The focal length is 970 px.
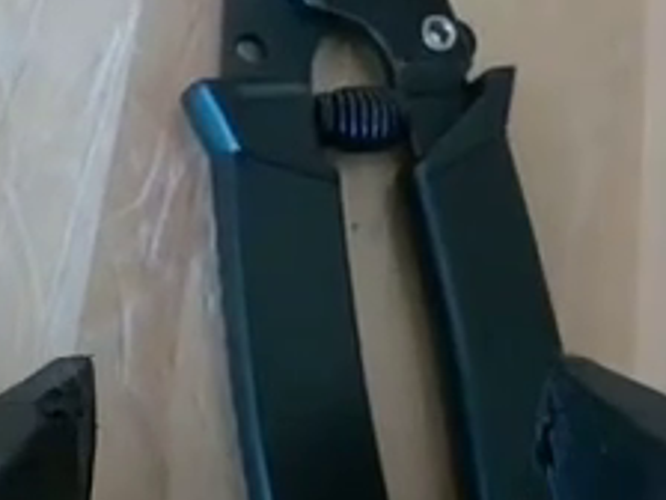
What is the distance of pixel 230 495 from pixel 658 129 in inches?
3.77

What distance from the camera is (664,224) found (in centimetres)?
16.5

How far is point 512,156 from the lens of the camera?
0.15 metres

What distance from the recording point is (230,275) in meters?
0.13

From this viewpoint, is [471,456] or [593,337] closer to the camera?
[471,456]

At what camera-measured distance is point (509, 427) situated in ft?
0.45

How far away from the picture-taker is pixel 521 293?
5.60 inches

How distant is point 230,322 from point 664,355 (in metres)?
0.07

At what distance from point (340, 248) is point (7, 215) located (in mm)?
46

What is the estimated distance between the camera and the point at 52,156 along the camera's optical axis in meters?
0.13

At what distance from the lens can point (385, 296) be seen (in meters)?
0.14

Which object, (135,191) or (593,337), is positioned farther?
(593,337)

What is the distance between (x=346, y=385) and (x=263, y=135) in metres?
0.04

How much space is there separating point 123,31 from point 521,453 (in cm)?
8.2

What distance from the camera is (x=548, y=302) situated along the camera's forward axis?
144mm

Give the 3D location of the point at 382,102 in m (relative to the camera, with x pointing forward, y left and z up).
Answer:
(0.139, -0.007, 0.021)

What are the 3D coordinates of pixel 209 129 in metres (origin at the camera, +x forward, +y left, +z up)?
(0.133, 0.017, 0.017)

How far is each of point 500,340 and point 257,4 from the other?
60mm

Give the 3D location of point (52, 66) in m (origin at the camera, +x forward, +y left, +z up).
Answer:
(0.133, 0.040, 0.026)

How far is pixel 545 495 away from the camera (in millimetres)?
136

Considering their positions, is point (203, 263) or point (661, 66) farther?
point (661, 66)
